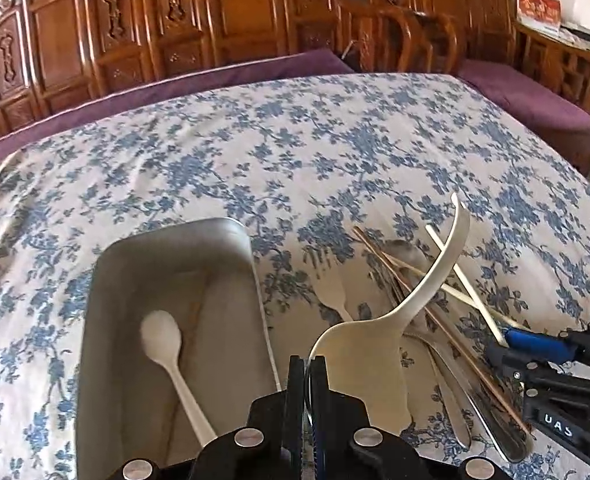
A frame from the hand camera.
What's the camera depth reading for the surface at (x=246, y=158), in m? Roughly is fine. Just the number.
0.43
Depth-wise, the surface at (x=430, y=468) or the surface at (x=114, y=434): which comes first?
surface at (x=430, y=468)
Is the surface at (x=307, y=292) nearer than 0.5 metres to the camera or not? Write 1 for yes and 0 for no.
1
what is distance of the surface at (x=188, y=239) to the camera
I need it in m. Roughly is fine. Just the number.
0.27
What distance is there between the surface at (x=188, y=239) and the surface at (x=430, y=468), in m? Roughly is fine. Just the number.
0.24
Is the surface at (x=133, y=171) located more distant from the camera compared to the surface at (x=551, y=31)? Write 1 for yes and 0 for no.
0
